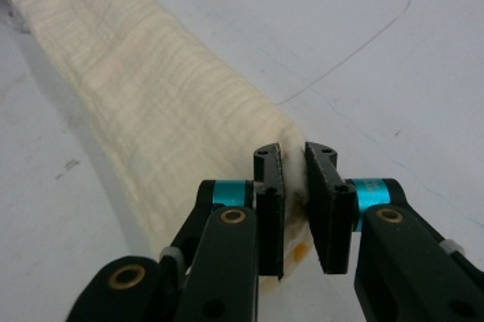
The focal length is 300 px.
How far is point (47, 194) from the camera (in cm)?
16.8
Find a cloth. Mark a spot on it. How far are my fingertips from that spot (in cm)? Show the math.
Where the fingertips would meet: pixel (284, 175), depth: about 11.2 cm
Cloth: pixel (182, 120), depth: about 15.9 cm
Ahead = object depth - fingertip depth = 15.9 - 11.2 = 4.7 cm
Right of the fingertips: about -5.1 cm
Down from the fingertips: about -2.6 cm
Total distance = sqrt(ahead^2 + right^2 + down^2) = sqrt(4.7^2 + (-5.1)^2 + (-2.6)^2) = 7.4 cm
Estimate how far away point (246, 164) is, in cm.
13.0
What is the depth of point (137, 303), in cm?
4.8
